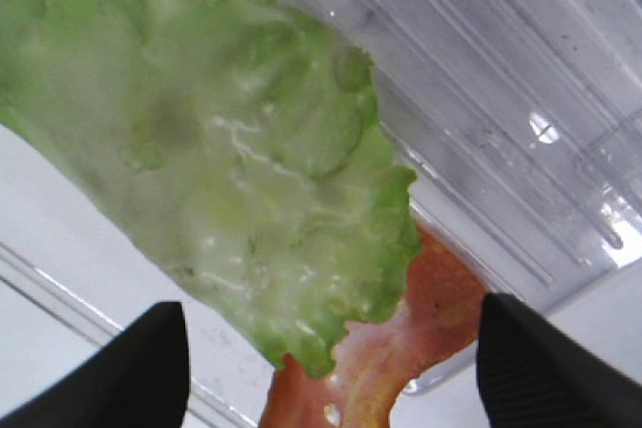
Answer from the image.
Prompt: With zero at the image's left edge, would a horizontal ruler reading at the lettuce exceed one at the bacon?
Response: no

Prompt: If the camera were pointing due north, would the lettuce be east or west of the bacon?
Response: west

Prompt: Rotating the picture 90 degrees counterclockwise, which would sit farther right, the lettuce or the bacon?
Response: the bacon

